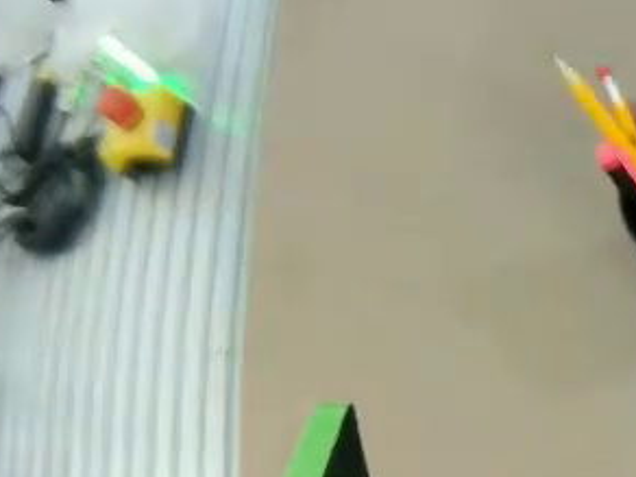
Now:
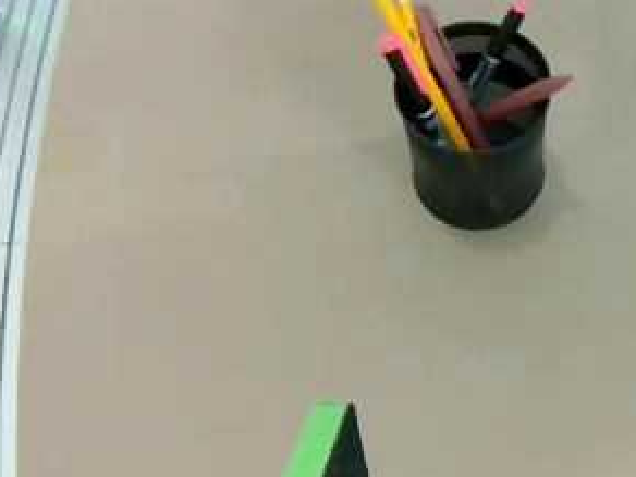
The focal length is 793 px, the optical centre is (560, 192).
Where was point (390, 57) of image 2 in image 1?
[612, 173]
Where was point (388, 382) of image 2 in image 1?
out of view
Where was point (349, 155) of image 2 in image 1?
[580, 261]
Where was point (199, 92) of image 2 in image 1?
[410, 200]
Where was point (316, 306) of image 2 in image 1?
[555, 432]
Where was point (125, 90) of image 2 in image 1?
[331, 202]
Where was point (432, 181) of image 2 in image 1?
out of view
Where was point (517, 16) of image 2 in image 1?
out of view
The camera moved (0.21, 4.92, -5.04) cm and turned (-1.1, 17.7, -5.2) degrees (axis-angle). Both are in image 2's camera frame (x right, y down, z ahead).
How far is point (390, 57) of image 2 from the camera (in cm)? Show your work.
Match in image 1: (612, 173)
Lens distortion: small
With the camera's turn undone = (612, 173) rotated by (1.1, -17.7, 5.2) degrees = (366, 150)
Parallax in y = 150 - 57 = 93 px
Pixels from centre = 150 - 192 = -42 px
Depth = (focal length * move down - pixels from centre * move ahead) / parallax = (793 * 4.92 - (-42) * (-5.04)) / 93 = (3901.56 - 211.68) / 93 = 3689.88 / 93 = 39.7 cm
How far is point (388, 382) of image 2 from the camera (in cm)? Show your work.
Match in image 1: out of view, so can't triangulate
Estimated depth ~ 43.3 cm
